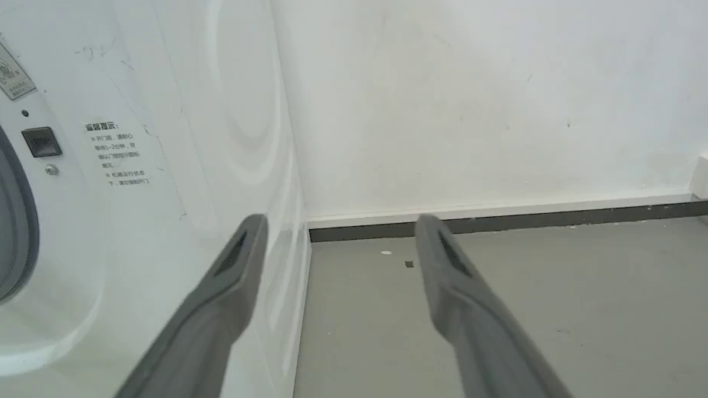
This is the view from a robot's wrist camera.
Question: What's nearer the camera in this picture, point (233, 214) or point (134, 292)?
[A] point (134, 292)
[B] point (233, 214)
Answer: [A] point (134, 292)

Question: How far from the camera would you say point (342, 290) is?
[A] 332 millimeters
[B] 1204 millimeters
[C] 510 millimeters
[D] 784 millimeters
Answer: [D] 784 millimeters

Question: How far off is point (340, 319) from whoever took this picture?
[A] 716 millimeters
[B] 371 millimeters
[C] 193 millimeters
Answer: [A] 716 millimeters

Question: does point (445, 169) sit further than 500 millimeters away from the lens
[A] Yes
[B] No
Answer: [A] Yes

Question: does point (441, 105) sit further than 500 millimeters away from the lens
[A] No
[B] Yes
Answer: [B] Yes

